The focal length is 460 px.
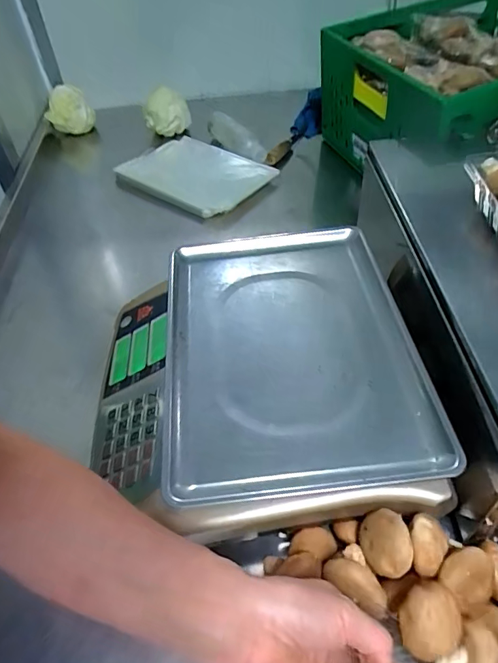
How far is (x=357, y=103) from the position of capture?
0.732m

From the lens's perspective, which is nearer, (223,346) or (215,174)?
(223,346)

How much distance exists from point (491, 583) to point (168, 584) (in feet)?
0.808

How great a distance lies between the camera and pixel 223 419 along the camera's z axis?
1.328 ft

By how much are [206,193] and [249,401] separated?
0.475 m

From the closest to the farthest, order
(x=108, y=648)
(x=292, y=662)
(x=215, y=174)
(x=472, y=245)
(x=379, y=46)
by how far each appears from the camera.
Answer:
(x=292, y=662)
(x=108, y=648)
(x=472, y=245)
(x=379, y=46)
(x=215, y=174)

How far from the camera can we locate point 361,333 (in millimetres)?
465

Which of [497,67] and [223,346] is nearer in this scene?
[223,346]

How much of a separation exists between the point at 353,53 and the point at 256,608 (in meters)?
0.713

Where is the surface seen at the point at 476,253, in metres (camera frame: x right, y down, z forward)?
(0.244, -0.084, 0.490)

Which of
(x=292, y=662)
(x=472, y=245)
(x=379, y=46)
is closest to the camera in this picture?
(x=292, y=662)

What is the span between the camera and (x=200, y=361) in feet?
1.472

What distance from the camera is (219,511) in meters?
0.376

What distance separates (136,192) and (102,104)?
1.062 ft

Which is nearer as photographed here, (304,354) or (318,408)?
(318,408)

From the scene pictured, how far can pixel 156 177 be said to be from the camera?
825 mm

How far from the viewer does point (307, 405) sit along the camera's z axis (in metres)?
0.412

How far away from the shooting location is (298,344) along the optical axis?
46.9cm

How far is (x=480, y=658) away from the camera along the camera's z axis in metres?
0.310

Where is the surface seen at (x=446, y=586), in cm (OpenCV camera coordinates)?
(14.8, 19.2, 34.4)

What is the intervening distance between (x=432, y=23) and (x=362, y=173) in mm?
245

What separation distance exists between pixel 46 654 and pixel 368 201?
31.17 inches

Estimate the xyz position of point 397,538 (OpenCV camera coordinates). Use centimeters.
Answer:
(11.5, 16.1, 35.5)
